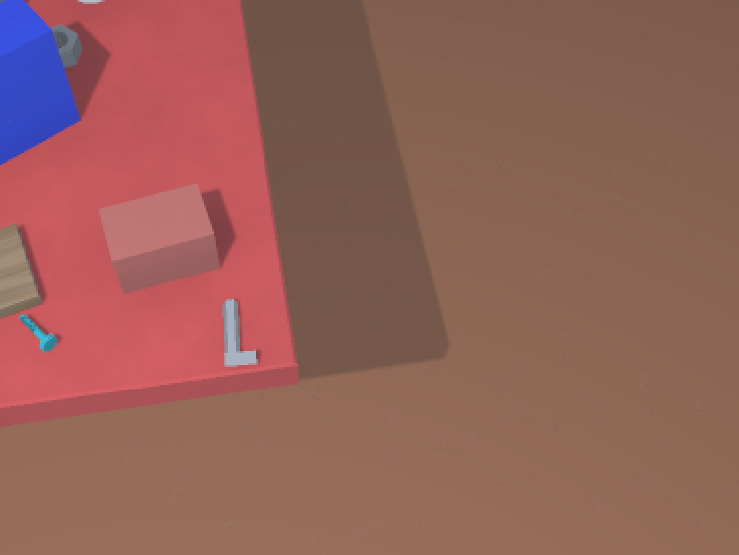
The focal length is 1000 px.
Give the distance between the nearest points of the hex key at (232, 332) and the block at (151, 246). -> approx. 3.2 cm
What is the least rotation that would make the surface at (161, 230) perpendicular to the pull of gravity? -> approx. 0 degrees
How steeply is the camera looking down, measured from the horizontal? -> approx. 56 degrees
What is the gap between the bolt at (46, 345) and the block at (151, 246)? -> approx. 5.4 cm
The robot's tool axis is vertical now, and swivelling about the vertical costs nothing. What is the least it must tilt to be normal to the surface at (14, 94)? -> approx. 90 degrees
